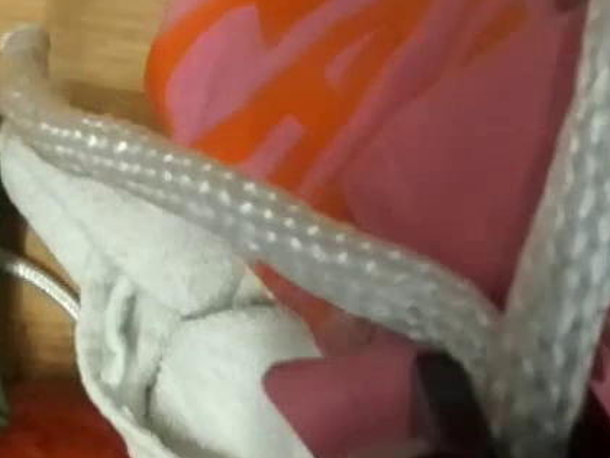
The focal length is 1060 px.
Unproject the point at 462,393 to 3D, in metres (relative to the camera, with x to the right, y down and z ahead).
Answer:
(0.023, 0.024, 0.151)

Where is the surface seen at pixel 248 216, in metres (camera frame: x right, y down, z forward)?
(-0.009, -0.002, 0.174)

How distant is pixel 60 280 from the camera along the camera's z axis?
392mm

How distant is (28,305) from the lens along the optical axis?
1.303 ft

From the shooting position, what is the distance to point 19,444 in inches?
13.98

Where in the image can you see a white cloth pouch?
(229, 379)

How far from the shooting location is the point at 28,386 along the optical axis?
38.7 cm

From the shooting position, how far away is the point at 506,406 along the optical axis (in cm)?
14.8

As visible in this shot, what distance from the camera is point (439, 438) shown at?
13.8 centimetres

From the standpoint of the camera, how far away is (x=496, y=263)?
0.531 feet

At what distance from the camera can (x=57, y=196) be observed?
348 mm

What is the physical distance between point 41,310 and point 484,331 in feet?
0.894
